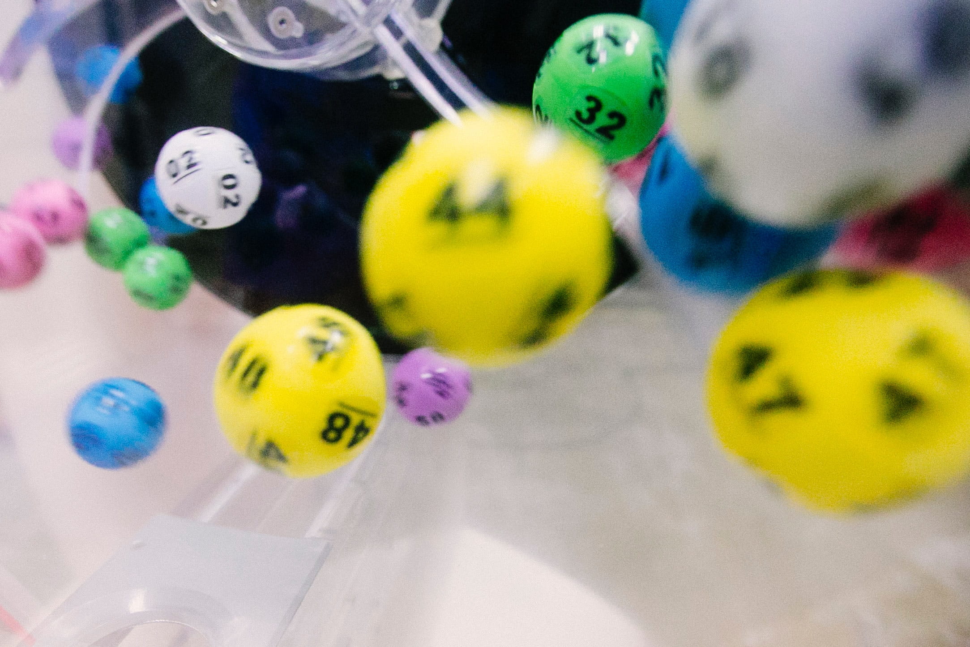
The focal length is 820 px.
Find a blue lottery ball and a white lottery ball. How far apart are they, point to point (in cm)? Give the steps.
Blue lottery ball: pixel (714, 232), depth ≈ 22.5 cm
White lottery ball: pixel (207, 177), depth ≈ 35.9 cm
Offset in the image plane ≈ 18.8 cm
Depth offset = 35.9 - 22.5 = 13.4 cm
Straight-line distance = √(offset in the image plane² + depth offset²) = √(18.8² + 13.4²) = 23.1 cm
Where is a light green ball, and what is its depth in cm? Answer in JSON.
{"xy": [604, 85], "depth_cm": 25.4}
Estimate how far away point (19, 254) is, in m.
0.369
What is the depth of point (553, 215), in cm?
20.3
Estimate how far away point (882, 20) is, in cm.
16.2
